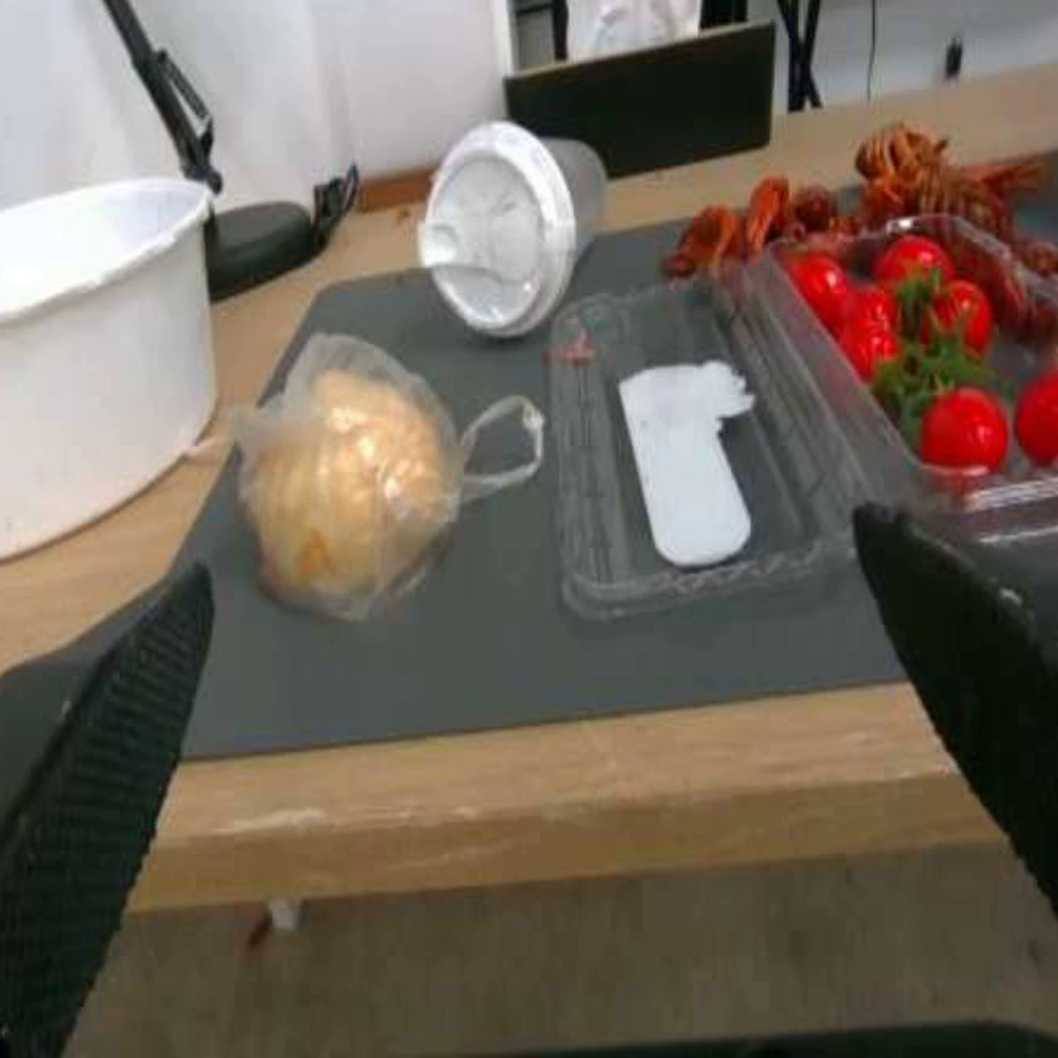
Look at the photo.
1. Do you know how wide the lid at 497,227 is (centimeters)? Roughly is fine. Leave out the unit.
9
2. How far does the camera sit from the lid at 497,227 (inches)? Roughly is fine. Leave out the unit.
17
